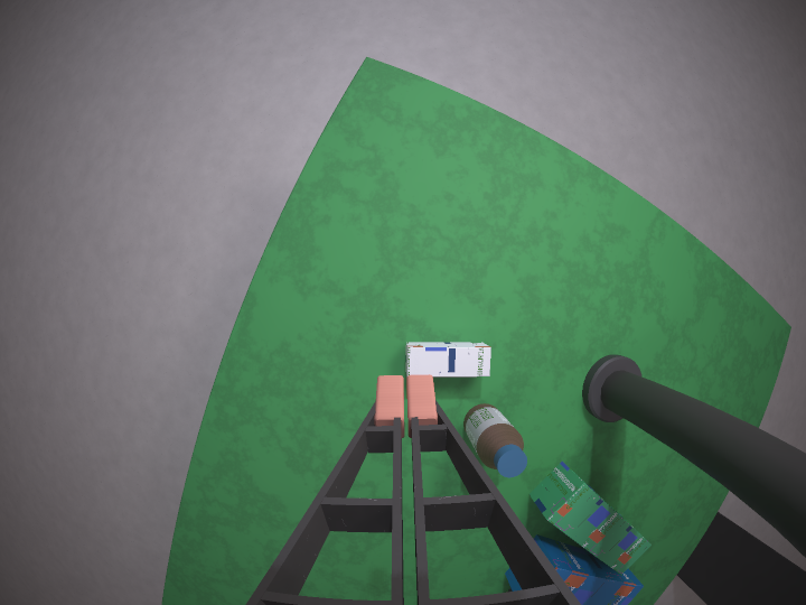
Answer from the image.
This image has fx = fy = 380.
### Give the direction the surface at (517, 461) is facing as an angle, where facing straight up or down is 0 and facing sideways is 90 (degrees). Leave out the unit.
0

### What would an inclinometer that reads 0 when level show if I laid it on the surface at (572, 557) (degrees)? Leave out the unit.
90

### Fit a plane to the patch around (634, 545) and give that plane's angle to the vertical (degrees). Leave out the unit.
90

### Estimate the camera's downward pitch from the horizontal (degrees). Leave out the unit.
87

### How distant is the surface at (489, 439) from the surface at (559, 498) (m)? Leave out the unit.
0.16

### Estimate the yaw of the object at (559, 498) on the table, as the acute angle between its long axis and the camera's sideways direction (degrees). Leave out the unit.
43

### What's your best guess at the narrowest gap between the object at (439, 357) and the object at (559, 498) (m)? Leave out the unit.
0.18

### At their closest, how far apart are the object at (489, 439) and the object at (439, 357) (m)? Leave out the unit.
0.04

